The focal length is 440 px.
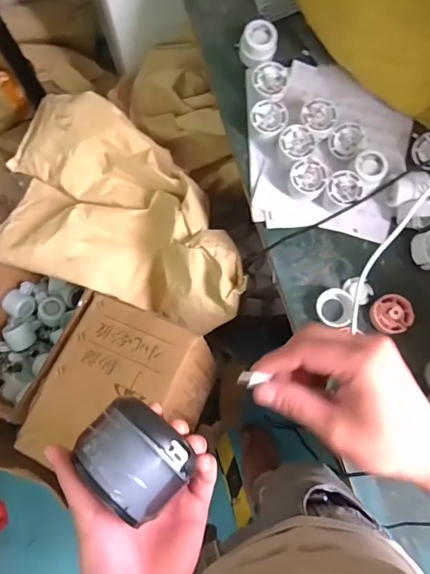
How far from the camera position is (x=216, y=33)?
0.717 meters

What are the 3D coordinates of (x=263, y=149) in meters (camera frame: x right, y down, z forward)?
(0.075, -0.215, 0.689)

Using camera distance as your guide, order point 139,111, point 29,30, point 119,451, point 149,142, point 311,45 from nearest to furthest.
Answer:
point 119,451 < point 311,45 < point 149,142 < point 139,111 < point 29,30

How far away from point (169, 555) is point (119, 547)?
0.043 m

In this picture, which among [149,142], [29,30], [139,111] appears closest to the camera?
[149,142]

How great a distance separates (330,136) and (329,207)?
111 mm

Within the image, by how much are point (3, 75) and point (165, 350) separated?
90.1 cm

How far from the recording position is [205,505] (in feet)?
1.104

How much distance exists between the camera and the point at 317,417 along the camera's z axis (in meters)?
0.281

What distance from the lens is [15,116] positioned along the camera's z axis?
47.70 inches

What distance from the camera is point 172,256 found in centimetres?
80.2

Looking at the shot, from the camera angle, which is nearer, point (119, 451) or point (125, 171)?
point (119, 451)

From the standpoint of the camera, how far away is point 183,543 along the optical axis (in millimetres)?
324

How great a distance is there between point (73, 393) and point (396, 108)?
0.704m

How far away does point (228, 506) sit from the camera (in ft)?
3.841

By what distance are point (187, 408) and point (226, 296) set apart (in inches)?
8.35

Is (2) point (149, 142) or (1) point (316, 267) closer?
(1) point (316, 267)

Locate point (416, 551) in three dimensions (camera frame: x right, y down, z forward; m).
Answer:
(0.259, 0.340, 0.566)

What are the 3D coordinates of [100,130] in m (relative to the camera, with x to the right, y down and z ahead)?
(-0.218, -0.298, 0.837)

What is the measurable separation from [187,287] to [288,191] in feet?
0.843

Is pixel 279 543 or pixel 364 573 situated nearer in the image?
pixel 364 573

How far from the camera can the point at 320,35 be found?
0.661 meters

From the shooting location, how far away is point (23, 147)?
898 millimetres
